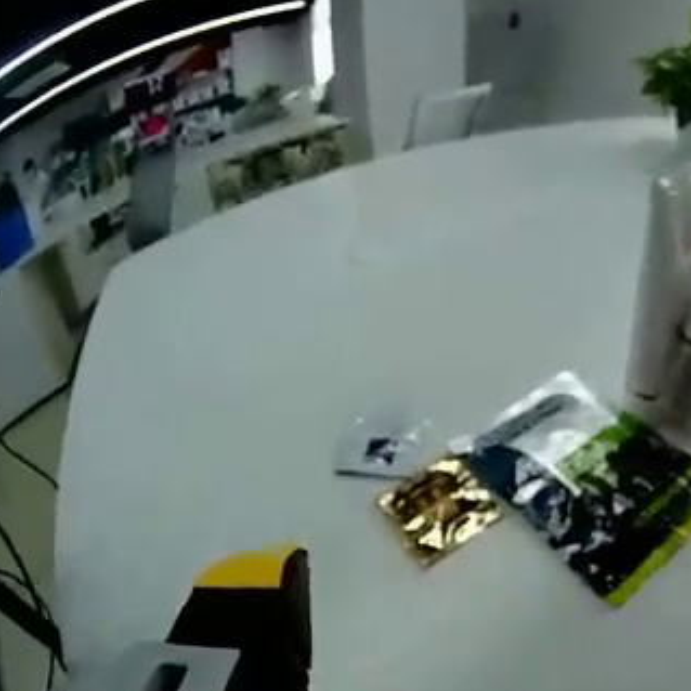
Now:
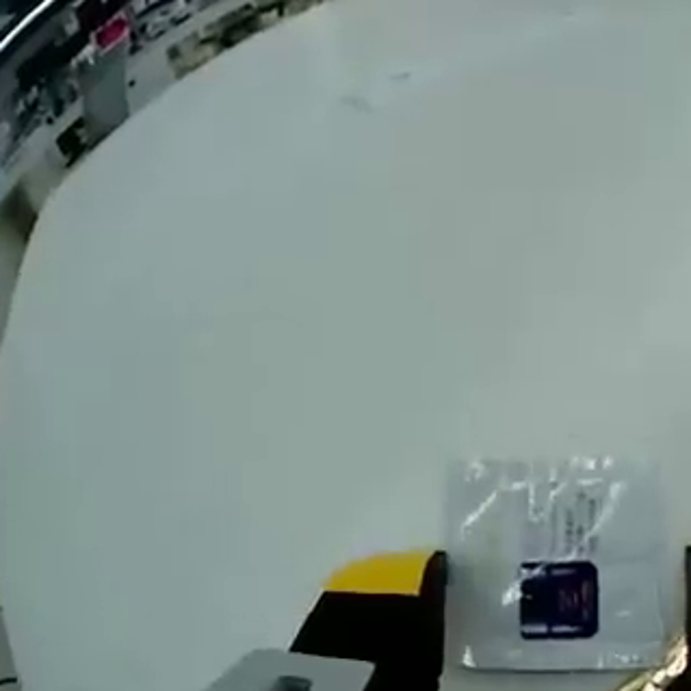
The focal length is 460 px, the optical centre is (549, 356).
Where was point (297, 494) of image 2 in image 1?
[301, 412]
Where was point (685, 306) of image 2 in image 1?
[476, 358]
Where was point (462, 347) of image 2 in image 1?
[380, 368]
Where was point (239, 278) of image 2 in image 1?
[286, 336]
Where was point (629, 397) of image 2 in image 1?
[438, 387]
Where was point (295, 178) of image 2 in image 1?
[319, 295]
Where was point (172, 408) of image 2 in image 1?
[243, 383]
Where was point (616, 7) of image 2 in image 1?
[531, 196]
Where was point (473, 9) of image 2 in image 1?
[439, 195]
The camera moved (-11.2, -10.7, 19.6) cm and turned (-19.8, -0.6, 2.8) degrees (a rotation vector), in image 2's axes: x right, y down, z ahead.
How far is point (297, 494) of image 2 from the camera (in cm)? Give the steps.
In image 1: (301, 412)
Lens distortion: too large to triangulate
Estimated depth ≈ 13.4 cm
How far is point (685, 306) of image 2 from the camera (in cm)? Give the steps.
In image 1: (476, 358)
Lens distortion: small
With the camera's turn undone = (476, 358) rotated by (19.8, 0.6, -2.8) degrees = (473, 197)
Parallax in x = 473 - 685 = -212 px
Pixels from centre = 473 - 549 = -76 px
Depth = (focal length · move right - pixels from centre · move ahead) / parallax = (460 · (-11.2) - (-76) · 19.6) / (-212) = (-5152 - (-1489.6)) / (-212) = -3662.4 / (-212) = 17.3 cm
